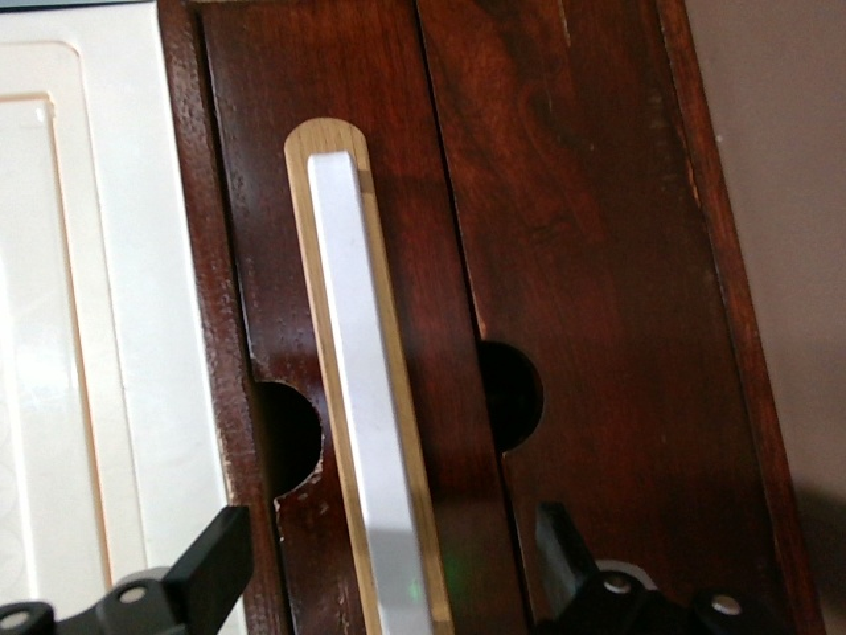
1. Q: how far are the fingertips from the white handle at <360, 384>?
~3.9 centimetres
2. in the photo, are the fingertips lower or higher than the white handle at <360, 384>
lower
